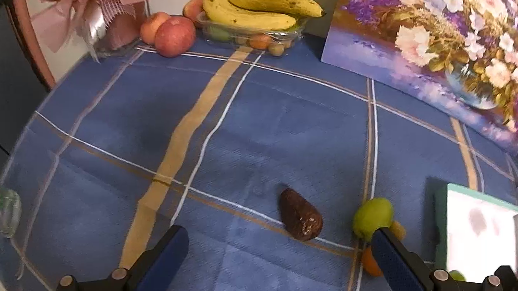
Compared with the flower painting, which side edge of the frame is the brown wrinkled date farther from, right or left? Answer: Right.
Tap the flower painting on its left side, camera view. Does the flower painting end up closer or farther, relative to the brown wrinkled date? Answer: Farther.
